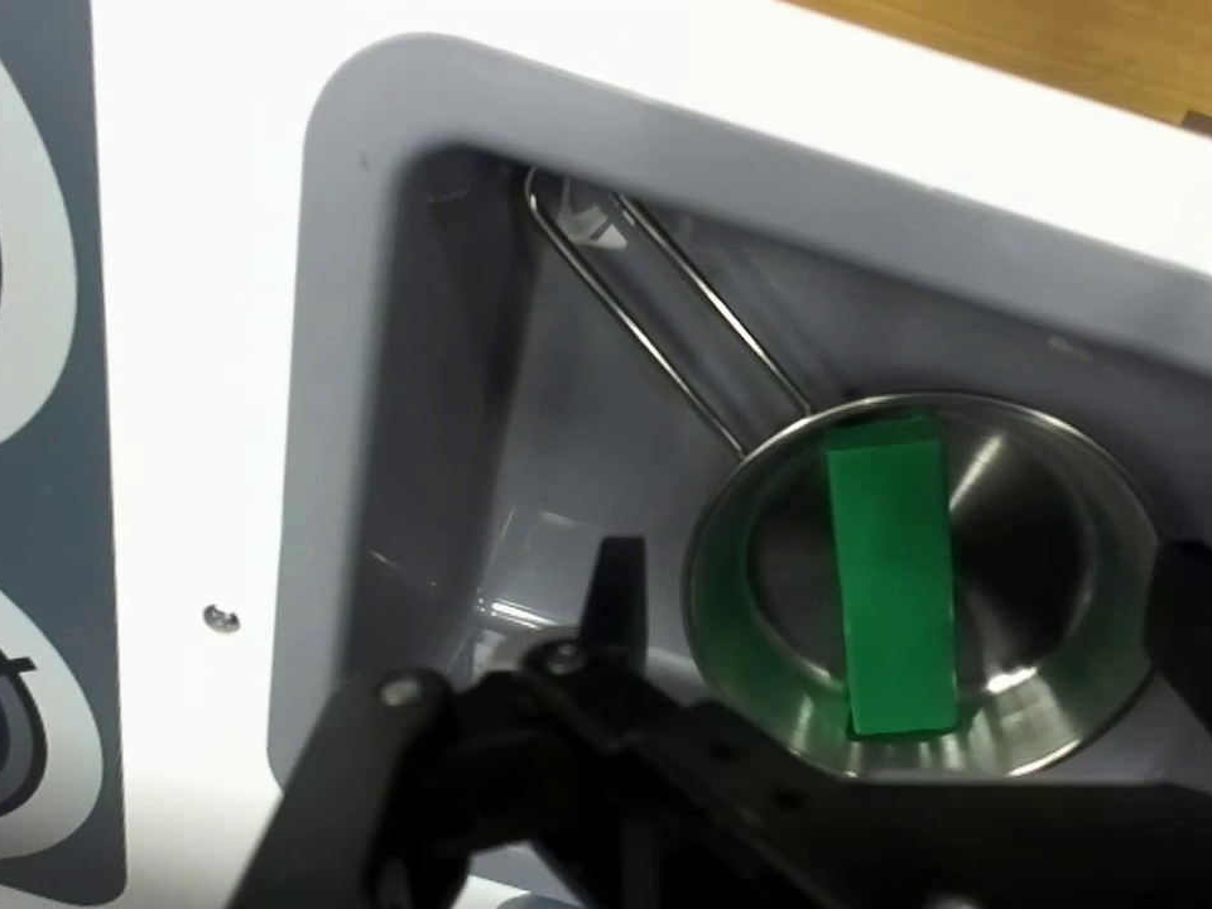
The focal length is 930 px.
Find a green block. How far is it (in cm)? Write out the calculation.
Location: (884, 456)
Opposite edges: (839, 581), (952, 572)
Span in pixels = √((952 − 839)² + (581 − 572)²) = 113 px
Real span ≈ 2.9 cm
Distance = focal length × real span ÷ span in pixels = 930 × 2.9 ÷ 113 = 23.9 cm
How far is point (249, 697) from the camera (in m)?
0.212
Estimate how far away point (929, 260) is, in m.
0.147
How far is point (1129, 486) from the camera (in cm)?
21.5
